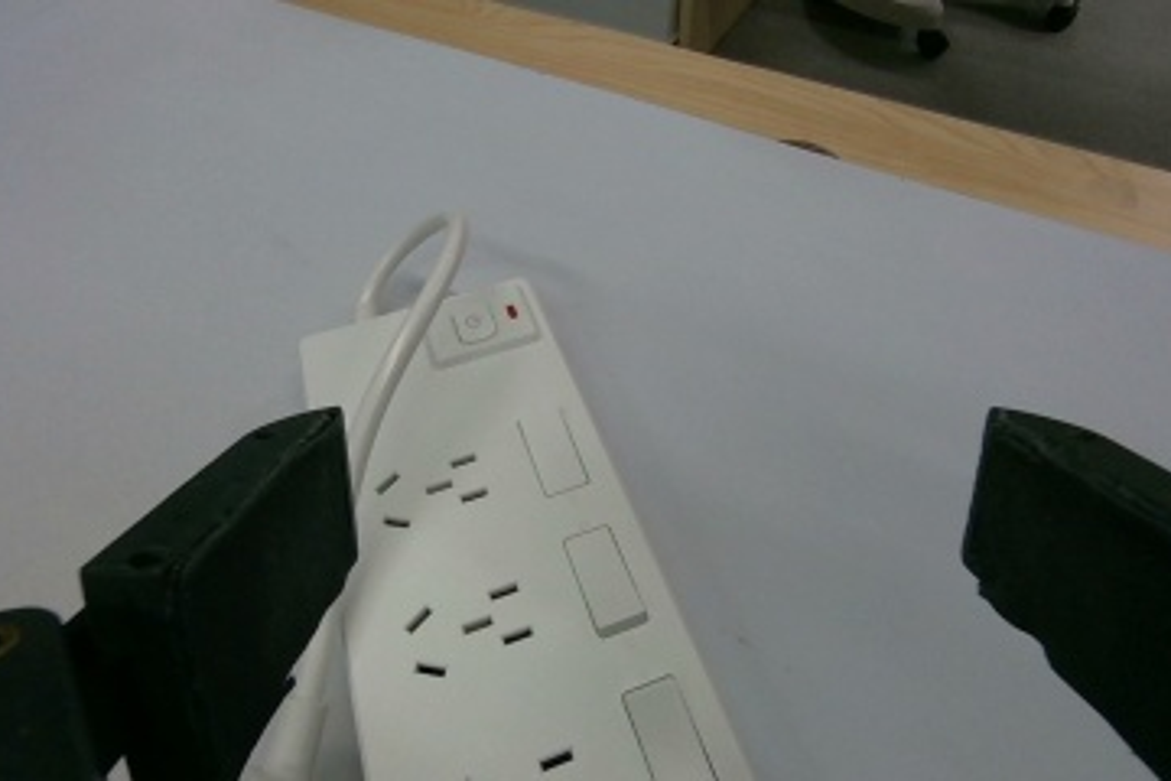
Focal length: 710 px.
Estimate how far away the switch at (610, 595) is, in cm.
19.0
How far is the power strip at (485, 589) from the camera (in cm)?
18.6
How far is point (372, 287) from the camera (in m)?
0.276
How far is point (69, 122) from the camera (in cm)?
37.8
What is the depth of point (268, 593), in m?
0.073
